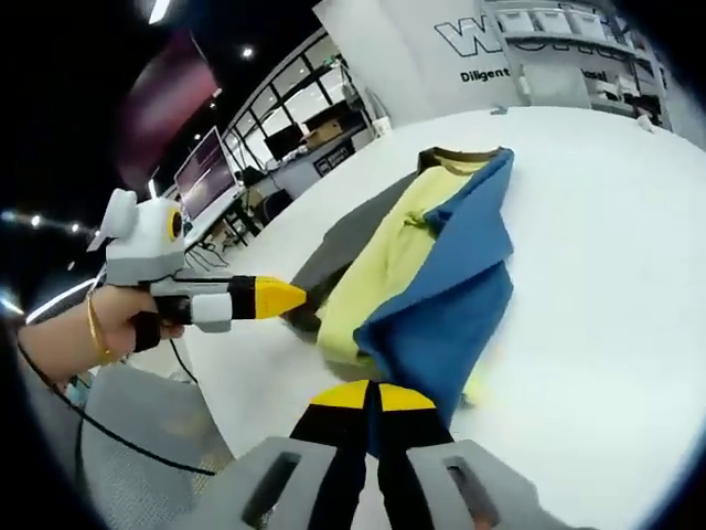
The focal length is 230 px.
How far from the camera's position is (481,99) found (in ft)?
5.578

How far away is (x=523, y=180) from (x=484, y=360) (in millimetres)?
266

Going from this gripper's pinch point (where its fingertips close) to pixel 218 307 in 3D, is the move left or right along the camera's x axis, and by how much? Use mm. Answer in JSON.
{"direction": "left", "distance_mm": 116}

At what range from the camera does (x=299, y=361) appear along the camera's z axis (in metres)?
0.209

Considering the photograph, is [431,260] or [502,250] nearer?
[431,260]

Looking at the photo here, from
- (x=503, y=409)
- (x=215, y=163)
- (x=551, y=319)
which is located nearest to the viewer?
(x=503, y=409)

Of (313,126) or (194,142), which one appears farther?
(194,142)

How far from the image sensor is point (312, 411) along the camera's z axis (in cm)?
7.9

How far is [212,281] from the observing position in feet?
0.586

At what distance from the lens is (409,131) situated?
764mm

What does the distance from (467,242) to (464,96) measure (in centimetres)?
266.1

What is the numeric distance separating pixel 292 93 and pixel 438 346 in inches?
181.49

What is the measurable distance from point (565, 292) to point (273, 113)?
5126 millimetres

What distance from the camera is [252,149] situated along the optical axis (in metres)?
4.439

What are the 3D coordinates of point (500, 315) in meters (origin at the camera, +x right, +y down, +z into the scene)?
(0.093, 0.027, 0.141)

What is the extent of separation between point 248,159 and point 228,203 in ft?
17.774

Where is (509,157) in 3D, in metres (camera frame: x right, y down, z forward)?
(0.199, -0.166, 0.250)

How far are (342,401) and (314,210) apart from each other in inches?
18.72

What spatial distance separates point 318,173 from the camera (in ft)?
6.777

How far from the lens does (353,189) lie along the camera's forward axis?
492 mm

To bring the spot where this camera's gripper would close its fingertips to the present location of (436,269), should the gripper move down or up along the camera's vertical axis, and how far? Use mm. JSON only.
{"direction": "up", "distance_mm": 59}

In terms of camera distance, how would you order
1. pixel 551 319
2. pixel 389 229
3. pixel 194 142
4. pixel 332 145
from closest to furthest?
pixel 551 319 < pixel 389 229 < pixel 332 145 < pixel 194 142

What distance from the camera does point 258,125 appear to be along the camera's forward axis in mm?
3871

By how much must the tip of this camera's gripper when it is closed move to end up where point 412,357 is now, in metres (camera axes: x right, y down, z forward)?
(0.014, -0.011, -0.007)

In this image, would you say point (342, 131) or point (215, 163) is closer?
point (215, 163)

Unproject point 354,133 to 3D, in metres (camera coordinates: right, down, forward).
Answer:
(-0.123, -1.534, 2.162)

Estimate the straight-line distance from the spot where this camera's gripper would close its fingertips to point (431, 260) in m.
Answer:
0.073
